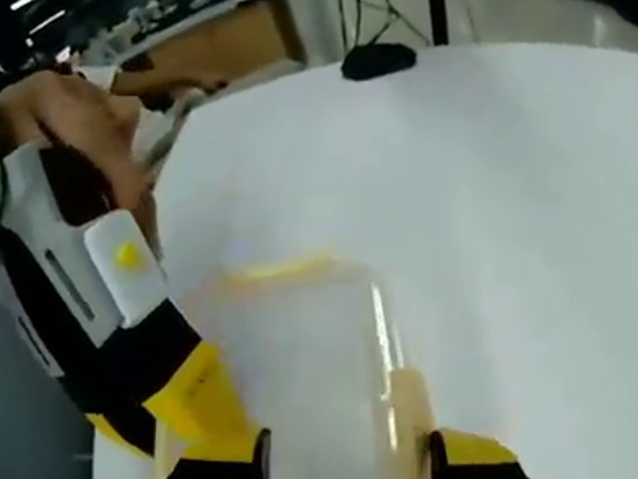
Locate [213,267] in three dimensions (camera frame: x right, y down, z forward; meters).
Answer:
(-0.088, 0.022, 0.278)

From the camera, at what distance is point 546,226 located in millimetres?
211

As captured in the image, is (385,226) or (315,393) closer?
(315,393)

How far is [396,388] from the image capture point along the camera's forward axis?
0.179 meters

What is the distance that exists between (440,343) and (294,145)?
0.247 meters

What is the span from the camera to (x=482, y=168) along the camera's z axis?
26.0cm

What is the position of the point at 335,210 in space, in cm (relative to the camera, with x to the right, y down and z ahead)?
(1.3, -2.3, 27.5)

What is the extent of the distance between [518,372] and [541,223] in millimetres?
114

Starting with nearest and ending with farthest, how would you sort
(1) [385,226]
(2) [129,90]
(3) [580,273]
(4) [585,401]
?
(4) [585,401]
(3) [580,273]
(1) [385,226]
(2) [129,90]

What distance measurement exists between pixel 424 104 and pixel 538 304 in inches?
9.55

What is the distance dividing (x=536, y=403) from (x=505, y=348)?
39 millimetres

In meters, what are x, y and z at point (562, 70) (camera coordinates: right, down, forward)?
(0.312, -0.239, 0.333)

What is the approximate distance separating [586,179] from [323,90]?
0.318m

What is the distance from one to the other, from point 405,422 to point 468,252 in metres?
0.120

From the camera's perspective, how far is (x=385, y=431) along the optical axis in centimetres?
16.6

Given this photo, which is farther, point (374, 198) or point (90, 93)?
point (374, 198)

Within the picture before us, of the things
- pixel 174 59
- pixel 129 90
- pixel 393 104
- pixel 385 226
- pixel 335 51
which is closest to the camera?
pixel 385 226

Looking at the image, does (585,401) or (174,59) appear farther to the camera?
(174,59)

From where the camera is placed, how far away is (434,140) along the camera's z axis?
0.296m

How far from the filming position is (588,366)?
0.480ft

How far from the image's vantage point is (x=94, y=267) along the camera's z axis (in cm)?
7.6

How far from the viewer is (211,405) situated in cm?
9.3

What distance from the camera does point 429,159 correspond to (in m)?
0.282
